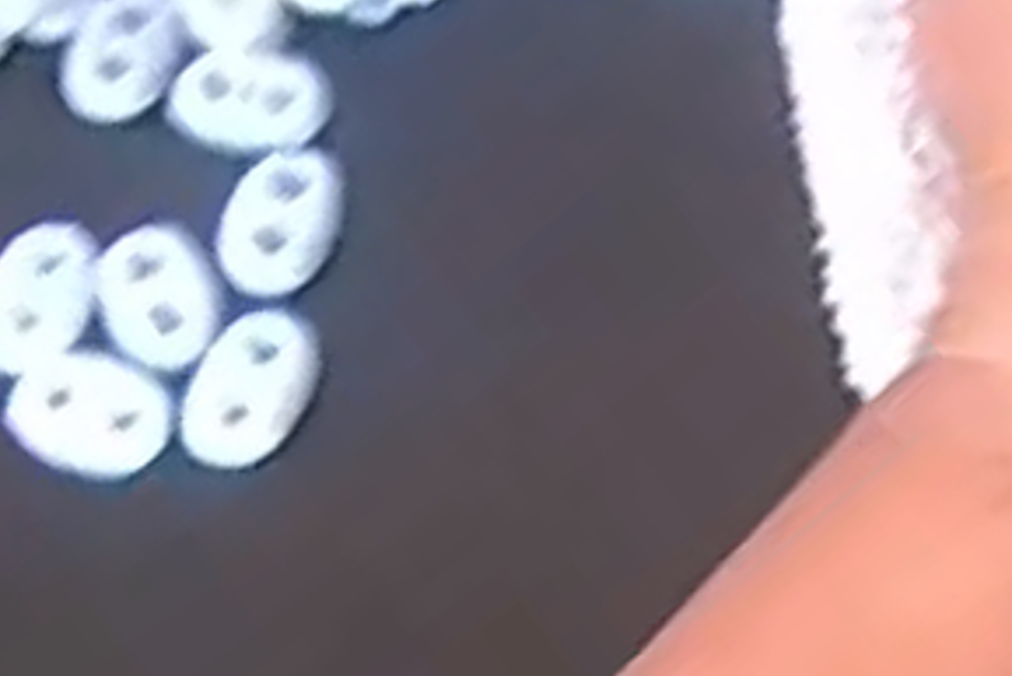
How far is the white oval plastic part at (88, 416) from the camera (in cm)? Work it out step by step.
Opposite edges: (2, 416), (172, 416)
True span ≈ 2.4 cm
Span in the image = 172 − 2 = 170 px
Focal length ≈ 2330 px
Depth = focal length × true span ÷ span in the image = 2330 × 2.4 ÷ 170 = 32.9 cm
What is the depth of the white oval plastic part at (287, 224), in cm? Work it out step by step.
Opposite edges: (278, 153), (277, 299)
True span ≈ 2.1 cm
Span in the image = √((278 − 277)² + (299 − 153)²) = 146 px
Depth = focal length × true span ÷ span in the image = 2330 × 2.1 ÷ 146 = 33.5 cm
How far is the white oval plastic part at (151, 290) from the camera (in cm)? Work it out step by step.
Opposite edges: (163, 224), (164, 373)
True span ≈ 2.1 cm
Span in the image = √((164 − 163)² + (373 − 224)²) = 149 px
Depth = focal length × true span ÷ span in the image = 2330 × 2.1 ÷ 149 = 32.8 cm
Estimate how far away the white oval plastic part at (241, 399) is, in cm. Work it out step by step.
Opposite edges: (294, 314), (205, 466)
True span ≈ 2.4 cm
Span in the image = √((294 − 205)² + (466 − 314)²) = 176 px
Depth = focal length × true span ÷ span in the image = 2330 × 2.4 ÷ 176 = 31.8 cm
